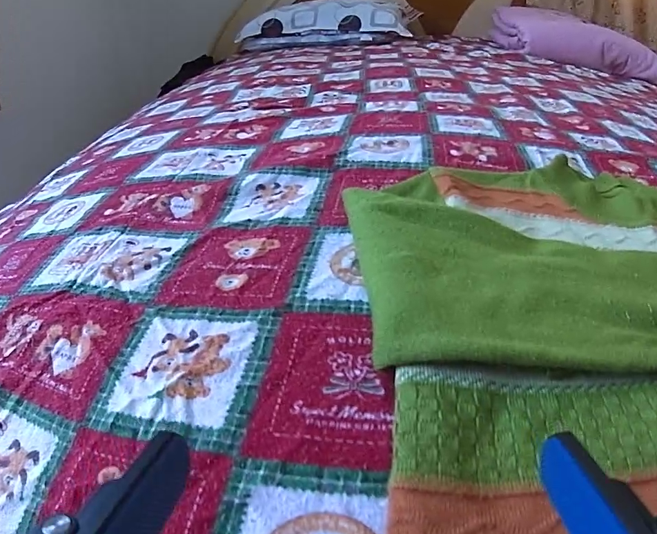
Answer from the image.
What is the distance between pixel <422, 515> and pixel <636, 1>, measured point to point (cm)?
It comes to 202.1 cm.

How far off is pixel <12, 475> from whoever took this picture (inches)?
6.1 in.

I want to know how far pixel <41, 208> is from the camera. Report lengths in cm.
About 43.5 cm.

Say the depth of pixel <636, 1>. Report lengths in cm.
About 114.8 cm from the camera.

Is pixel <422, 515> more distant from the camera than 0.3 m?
No.

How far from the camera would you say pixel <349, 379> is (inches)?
Around 7.8 in.

